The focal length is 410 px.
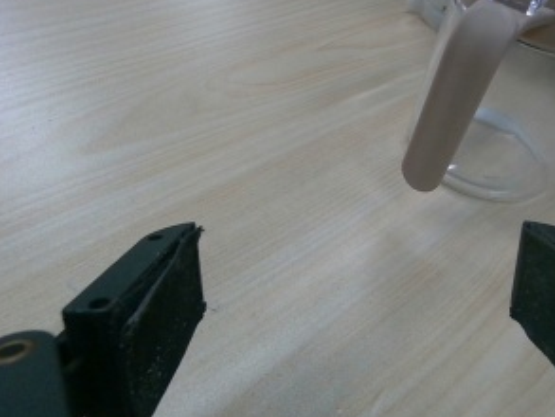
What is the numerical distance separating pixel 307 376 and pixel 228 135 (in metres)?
0.125

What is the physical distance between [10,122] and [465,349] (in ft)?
0.742

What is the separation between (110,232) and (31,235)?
29mm

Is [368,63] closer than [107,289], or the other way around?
[107,289]

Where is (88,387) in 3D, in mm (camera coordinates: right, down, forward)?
(-29, 28, 67)

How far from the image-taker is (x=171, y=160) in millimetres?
199

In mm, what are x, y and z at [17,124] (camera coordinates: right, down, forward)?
(-123, -40, 212)

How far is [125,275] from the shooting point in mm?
75

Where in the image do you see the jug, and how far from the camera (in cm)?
(533,101), 14.9 cm

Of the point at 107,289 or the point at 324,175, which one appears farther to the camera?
the point at 324,175

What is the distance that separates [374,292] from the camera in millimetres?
154

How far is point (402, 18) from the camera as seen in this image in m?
0.313

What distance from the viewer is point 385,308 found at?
0.150 metres

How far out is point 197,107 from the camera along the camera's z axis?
0.741 ft

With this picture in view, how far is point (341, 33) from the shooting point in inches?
11.42

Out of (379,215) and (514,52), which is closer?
(514,52)

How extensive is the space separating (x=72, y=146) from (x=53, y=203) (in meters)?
0.035

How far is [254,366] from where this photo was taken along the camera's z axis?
0.136 m
